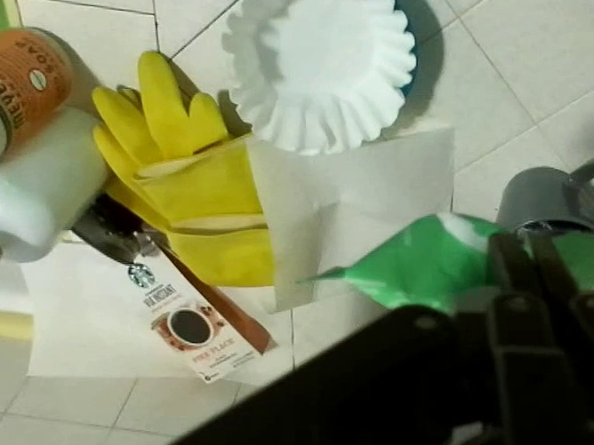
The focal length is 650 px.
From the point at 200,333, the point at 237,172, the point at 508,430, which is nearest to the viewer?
the point at 508,430

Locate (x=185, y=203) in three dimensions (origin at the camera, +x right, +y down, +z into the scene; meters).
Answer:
(-0.093, -0.016, 0.576)

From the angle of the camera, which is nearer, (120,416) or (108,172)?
(108,172)

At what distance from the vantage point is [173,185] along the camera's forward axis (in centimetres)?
56.1

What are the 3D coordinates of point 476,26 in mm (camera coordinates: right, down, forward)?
(134, -148, 475)

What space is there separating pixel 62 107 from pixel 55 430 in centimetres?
34.7

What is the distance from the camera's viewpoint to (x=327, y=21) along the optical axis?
1.534 ft

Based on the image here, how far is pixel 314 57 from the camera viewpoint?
485 millimetres

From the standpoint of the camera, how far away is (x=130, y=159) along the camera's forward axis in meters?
0.56

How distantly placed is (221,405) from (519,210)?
1.326 feet

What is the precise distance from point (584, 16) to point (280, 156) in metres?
0.26

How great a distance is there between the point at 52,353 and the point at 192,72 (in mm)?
386

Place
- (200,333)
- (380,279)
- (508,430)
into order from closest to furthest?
(508,430)
(380,279)
(200,333)

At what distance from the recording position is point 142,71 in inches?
21.33

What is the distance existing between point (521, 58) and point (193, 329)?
1.377 ft

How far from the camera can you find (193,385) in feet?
2.43

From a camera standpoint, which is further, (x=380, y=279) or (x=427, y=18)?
(x=427, y=18)

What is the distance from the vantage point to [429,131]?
0.53 meters

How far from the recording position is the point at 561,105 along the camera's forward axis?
496 mm

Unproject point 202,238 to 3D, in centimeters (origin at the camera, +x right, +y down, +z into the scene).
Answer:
(-8.1, 1.4, 59.2)

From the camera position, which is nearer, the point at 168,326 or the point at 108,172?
the point at 108,172

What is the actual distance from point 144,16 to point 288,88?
0.13m

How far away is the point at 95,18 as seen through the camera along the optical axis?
1.769 feet
